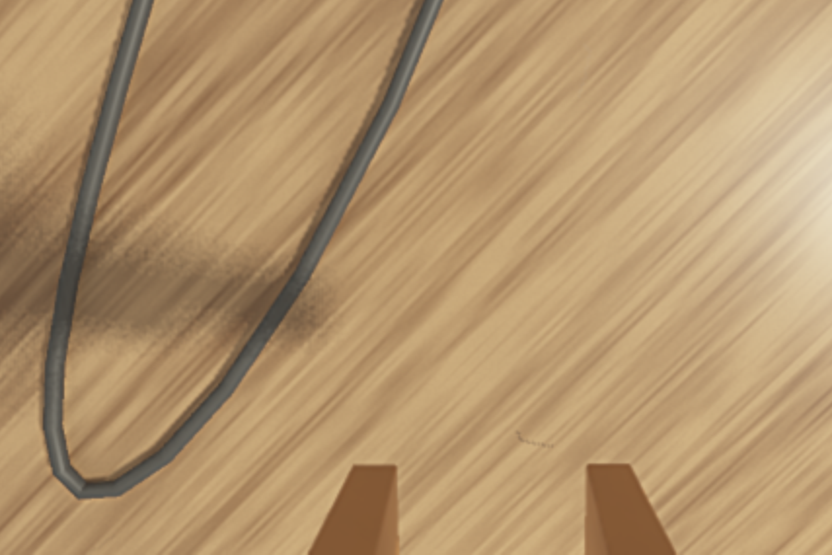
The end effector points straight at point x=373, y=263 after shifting 3 centimeters to the left and 2 centimeters up.
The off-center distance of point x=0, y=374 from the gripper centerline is 12 centimeters to the left.
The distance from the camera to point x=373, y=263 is 17 centimeters.
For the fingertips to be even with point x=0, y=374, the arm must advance 7 centimeters.
